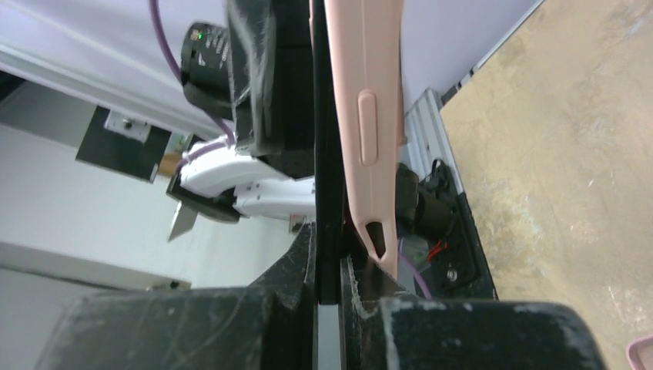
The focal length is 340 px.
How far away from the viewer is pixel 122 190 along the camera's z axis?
2.587 metres

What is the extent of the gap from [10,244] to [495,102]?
2792 millimetres

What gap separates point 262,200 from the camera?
0.468 m

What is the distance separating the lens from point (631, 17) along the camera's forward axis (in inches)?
13.86

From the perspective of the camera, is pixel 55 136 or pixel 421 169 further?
pixel 55 136

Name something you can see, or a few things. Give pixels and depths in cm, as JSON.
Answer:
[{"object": "pink case", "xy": [366, 116], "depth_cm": 7.7}]

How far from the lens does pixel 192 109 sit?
70.9 cm

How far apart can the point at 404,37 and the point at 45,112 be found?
3.236m

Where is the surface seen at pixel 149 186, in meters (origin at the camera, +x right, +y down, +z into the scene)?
(-1.501, -0.022, 2.713)

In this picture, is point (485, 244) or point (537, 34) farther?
point (537, 34)

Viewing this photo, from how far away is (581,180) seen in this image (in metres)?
0.345

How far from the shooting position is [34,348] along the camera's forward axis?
6.552 ft

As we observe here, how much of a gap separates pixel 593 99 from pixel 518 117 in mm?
92

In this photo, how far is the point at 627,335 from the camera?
0.273 m

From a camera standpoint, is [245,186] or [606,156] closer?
[606,156]

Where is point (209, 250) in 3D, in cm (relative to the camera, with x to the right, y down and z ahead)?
(-99.2, 49.4, 269.2)

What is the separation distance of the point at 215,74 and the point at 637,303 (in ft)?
1.248

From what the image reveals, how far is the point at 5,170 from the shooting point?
226.0cm
